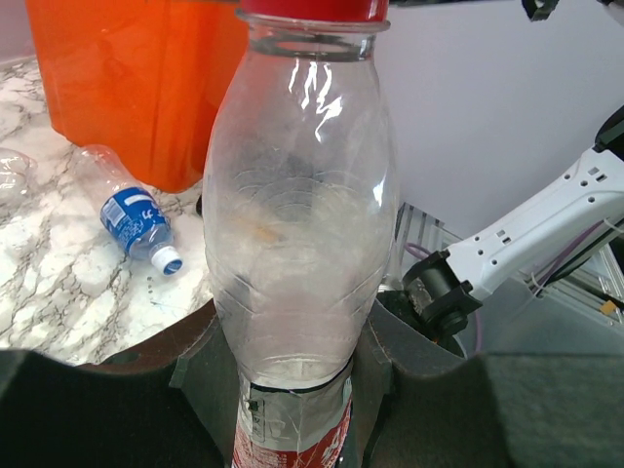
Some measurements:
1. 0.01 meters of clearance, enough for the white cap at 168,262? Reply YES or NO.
NO
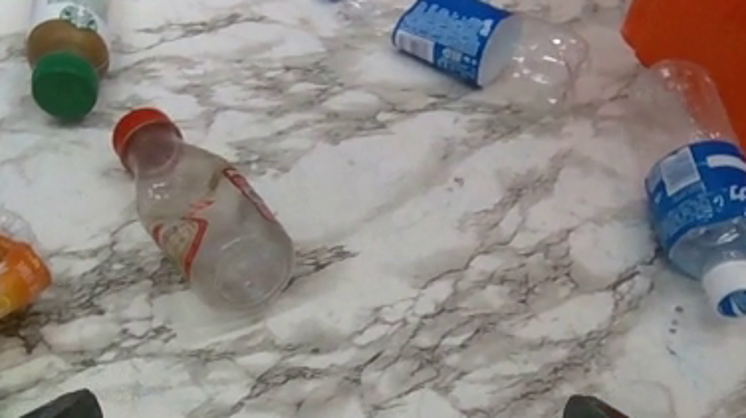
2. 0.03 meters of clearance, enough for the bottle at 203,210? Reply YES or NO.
NO
